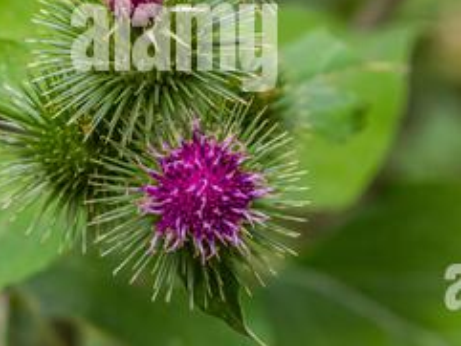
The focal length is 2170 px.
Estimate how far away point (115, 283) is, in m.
0.439
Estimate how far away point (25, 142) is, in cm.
32.8
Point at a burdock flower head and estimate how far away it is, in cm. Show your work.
Position in the image: (201, 207)
Opposite edges: (100, 243), (297, 173)
Apparent span = sqrt((297 - 100)^2 + (243 - 173)^2) = 209 px
Physical span: about 3.0 cm
Depth = focal length * physical span / apparent span = 2170 * 3.0 / 209 = 31.1 cm
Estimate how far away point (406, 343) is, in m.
0.480
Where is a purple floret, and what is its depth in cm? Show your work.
Position in the image: (203, 195)
Opposite edges: (176, 249), (230, 138)
Apparent span = sqrt((230 - 176)^2 + (249 - 138)^2) = 123 px
Physical span: about 1.8 cm
Depth = focal length * physical span / apparent span = 2170 * 1.8 / 123 = 31.8 cm
